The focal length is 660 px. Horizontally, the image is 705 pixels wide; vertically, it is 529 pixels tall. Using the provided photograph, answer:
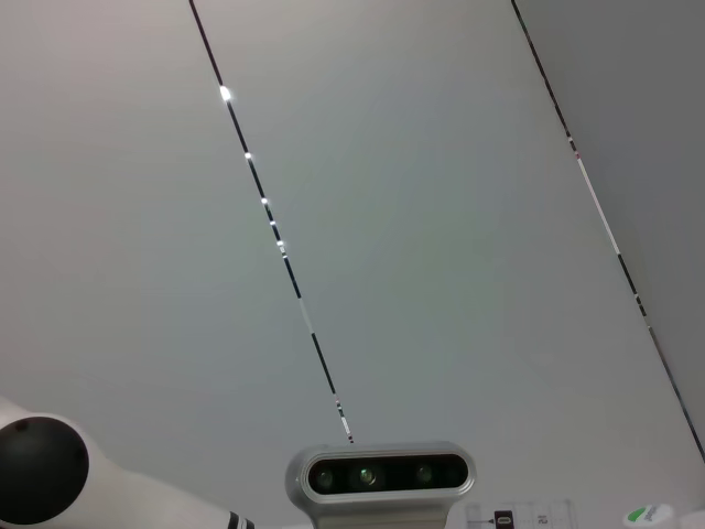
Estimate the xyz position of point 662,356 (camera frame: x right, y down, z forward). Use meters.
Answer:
(0.375, 0.112, 0.834)

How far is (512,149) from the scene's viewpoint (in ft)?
2.80

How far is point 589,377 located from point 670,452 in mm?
134

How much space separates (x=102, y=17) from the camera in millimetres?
814

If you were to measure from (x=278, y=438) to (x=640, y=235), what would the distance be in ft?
1.59

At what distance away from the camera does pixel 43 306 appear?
0.78m

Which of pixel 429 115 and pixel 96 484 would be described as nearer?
pixel 96 484

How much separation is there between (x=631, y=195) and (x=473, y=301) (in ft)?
0.72

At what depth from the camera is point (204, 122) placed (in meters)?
0.81

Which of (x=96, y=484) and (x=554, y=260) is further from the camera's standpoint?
(x=554, y=260)

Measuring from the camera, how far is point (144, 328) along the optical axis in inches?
30.83

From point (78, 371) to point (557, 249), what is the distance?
594mm

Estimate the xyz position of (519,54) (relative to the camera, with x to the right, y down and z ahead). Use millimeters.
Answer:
(206, -273, 867)

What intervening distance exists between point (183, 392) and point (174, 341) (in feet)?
0.20

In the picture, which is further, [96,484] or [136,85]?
[136,85]

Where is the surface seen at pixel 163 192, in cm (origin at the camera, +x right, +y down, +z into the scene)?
(-23.4, -8.8, 80.0)

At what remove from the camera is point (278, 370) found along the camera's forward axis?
798mm

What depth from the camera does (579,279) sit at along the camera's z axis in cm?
84.2

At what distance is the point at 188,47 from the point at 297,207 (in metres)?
0.23

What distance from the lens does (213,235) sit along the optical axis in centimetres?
80.1

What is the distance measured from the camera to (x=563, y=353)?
32.73 inches
